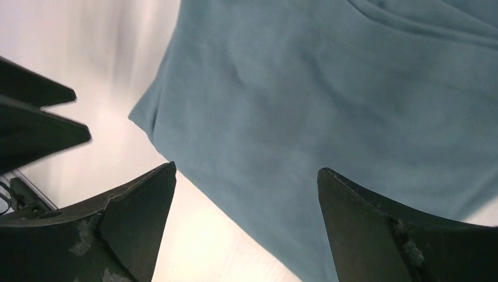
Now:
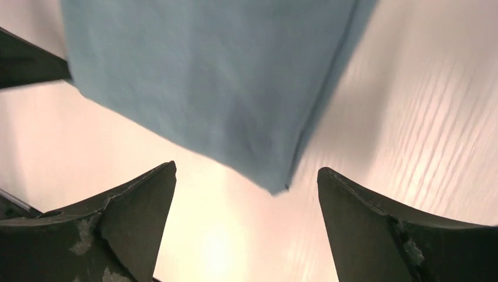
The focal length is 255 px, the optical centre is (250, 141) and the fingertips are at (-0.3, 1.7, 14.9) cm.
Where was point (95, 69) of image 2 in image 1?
[182, 140]
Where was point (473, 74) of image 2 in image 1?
out of view
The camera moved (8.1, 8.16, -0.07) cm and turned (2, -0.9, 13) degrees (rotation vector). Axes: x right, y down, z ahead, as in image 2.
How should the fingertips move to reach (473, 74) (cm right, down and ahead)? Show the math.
Match in image 1: out of view, so can't triangulate
Depth by eye ≈ 14.5 cm
Right of the camera ≈ 12.9 cm
Down from the camera ≈ -3.9 cm
Offset = (right, down, depth) - fingertips = (12.9, -3.9, 14.5) - (-0.3, 1.7, 14.9) = (13.2, -5.6, -0.4) cm
Between the fingers? no
